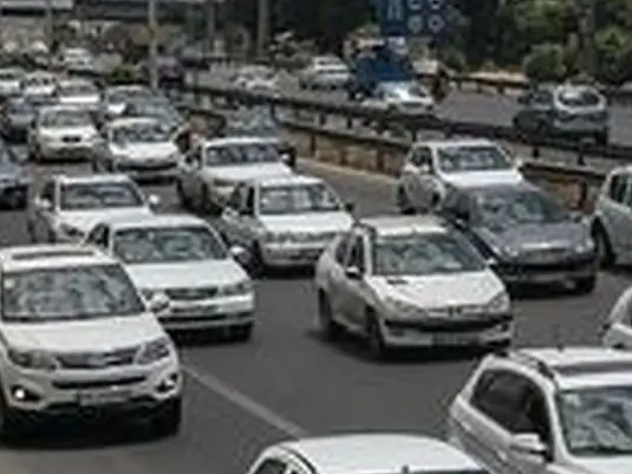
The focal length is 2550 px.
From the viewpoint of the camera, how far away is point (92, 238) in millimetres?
32506

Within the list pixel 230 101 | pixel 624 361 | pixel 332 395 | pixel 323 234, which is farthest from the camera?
pixel 230 101

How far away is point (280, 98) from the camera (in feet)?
251

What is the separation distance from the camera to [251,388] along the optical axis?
26.1 meters

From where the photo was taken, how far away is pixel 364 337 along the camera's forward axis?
28.9 meters

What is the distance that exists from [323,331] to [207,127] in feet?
138

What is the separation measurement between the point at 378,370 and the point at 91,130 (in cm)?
3893

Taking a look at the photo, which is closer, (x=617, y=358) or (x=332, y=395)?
(x=617, y=358)

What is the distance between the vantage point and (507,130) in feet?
194

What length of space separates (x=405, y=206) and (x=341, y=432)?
2426cm

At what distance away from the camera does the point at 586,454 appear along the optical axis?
15.5m

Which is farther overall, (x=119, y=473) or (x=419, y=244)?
(x=419, y=244)

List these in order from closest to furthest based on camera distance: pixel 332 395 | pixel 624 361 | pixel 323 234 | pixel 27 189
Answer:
pixel 624 361 < pixel 332 395 < pixel 323 234 < pixel 27 189

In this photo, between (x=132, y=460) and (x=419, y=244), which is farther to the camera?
(x=419, y=244)

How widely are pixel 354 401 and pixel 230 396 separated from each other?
4.78 feet

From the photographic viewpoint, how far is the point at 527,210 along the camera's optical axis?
3468cm

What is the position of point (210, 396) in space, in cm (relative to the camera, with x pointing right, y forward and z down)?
(-105, 2559, 160)

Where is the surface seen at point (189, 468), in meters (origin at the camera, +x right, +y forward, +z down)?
(-1.04, 21.12, 1.91)

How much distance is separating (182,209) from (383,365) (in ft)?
75.0

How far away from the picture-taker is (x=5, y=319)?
23235mm

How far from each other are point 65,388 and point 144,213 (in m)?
14.4

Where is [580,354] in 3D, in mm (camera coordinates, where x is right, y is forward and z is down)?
(1773, 17033, 784)

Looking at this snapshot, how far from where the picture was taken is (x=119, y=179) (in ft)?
132
